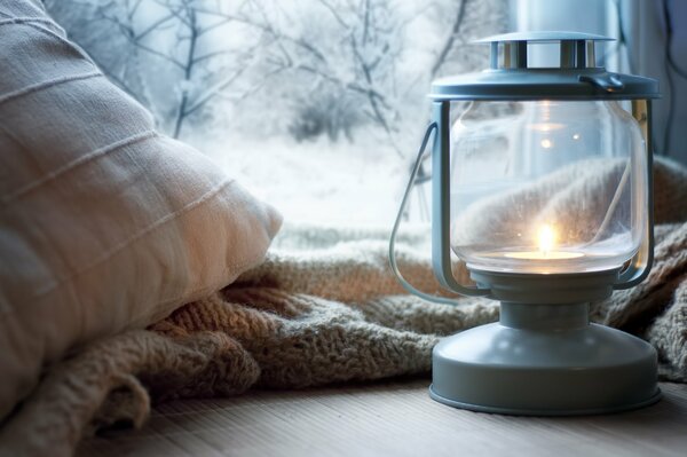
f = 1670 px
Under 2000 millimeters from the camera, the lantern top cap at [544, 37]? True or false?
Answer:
True.
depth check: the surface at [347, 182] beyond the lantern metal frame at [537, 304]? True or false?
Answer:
True.
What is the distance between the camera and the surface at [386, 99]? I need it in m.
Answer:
1.279 meters.
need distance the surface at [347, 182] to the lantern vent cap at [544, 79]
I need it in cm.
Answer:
36.8 centimeters.
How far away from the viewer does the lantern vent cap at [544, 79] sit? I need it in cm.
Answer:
93.6 centimeters.
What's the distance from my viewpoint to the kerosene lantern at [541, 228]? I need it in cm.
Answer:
101.7 centimeters.
